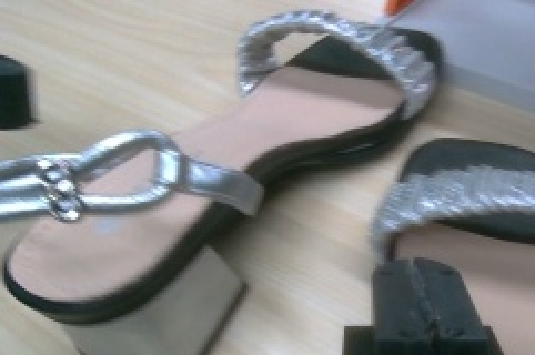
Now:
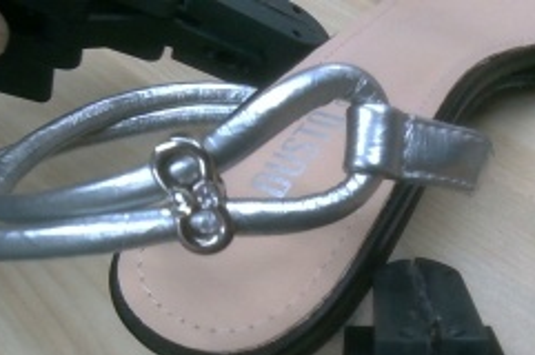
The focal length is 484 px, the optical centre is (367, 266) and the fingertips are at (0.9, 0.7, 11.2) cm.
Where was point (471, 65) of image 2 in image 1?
[273, 147]
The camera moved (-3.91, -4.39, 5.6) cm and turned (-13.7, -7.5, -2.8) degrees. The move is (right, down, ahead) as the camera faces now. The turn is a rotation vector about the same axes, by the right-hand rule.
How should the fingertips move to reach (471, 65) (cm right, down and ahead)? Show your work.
In image 1: (273, 147)
Lens distortion: small
Without the rotation = (273, 147) rotated by (13.7, 7.5, 2.8) degrees = (341, 14)
Shift in x = 341 - 471 = -130 px
Pixels from centre = 341 - 367 = -26 px
Depth = (focal length * move right - pixels from centre * move ahead) / shift = (484 * (-3.91) - (-26) * 5.6) / (-130) = (-1892.44 - (-145.6)) / (-130) = -1746.84 / (-130) = 13.4 cm
Right of the camera = (x - centre x) * depth / focal length = (471 - 367) * 13.4 / 484 = 2.9 cm
Down from the camera = (y - centre y) * depth / focal length = (65 - 266) * 13.4 / 484 = -5.6 cm
From the fingertips = (right, down, depth) - fingertips = (2.9, -5.6, 13.4) - (0.9, 0.7, 11.2) = (2.0, -6.3, 2.2) cm
Would the fingertips close on that exact spot? no
